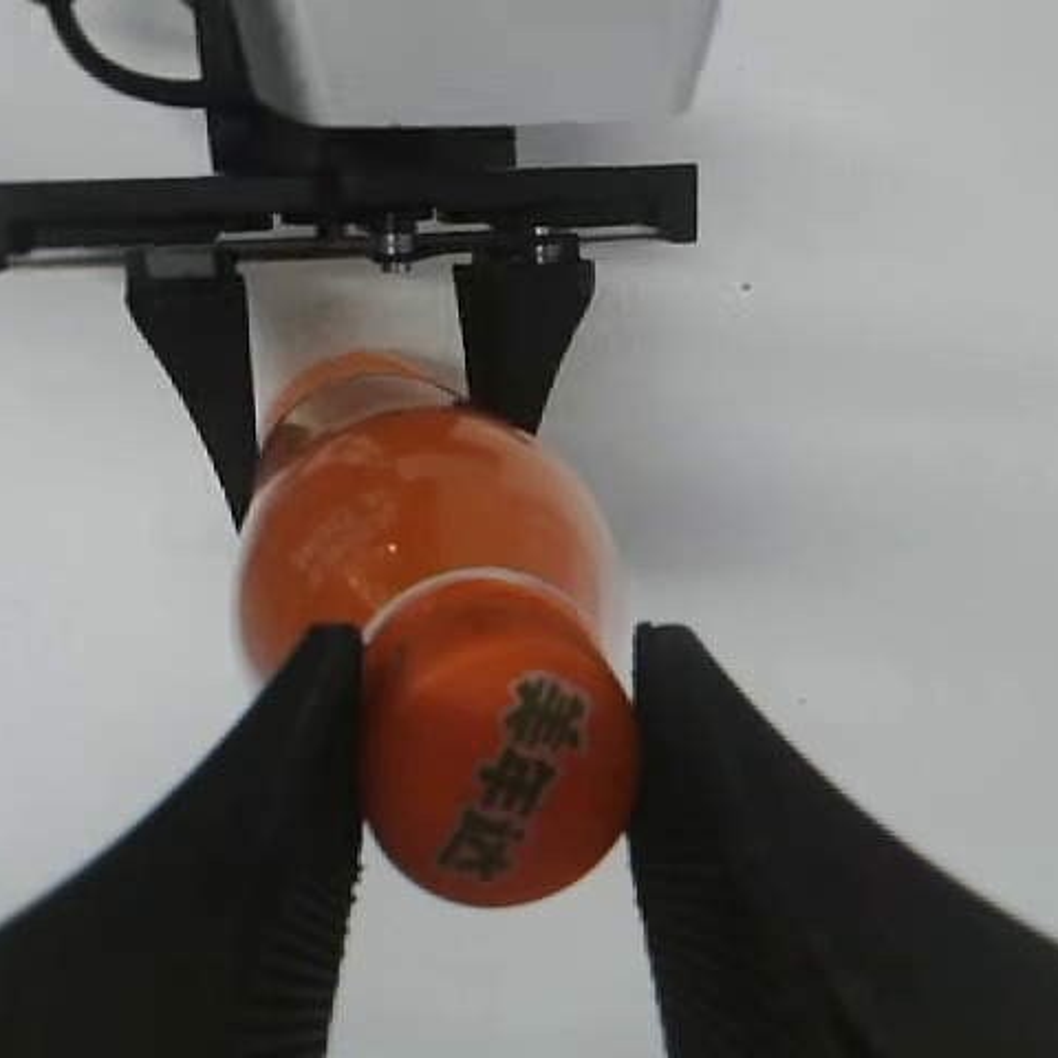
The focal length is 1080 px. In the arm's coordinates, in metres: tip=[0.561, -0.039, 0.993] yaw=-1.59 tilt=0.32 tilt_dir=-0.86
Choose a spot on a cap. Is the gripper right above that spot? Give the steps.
Cap: at (501, 770)
Where the gripper would land: (502, 716)
Error right in the image ≈ -0.004 m
Error up in the image ≈ 0.002 m
Image right, in the arm's axes = (cos(yaw), sin(yaw)) = (cos(-1.59), sin(-1.59)) = (-0.019, -1.000)
Image up, in the arm's axes = (-sin(yaw), cos(yaw)) = (1.000, -0.019)
Move = error right × image right + error up × image up = -0.004 × (-0.019, -1.000) + 0.002 × (1.000, -0.019) = (0.002, 0.004) m
New position = tip + move = (0.561, -0.039) + (0.002, 0.004) = (0.563, -0.035) m
Length of the move = √(0.002² + 0.004²) = 0.004 m
Lined up (within 0.02 m)? 0.004 < 0.02, so yes
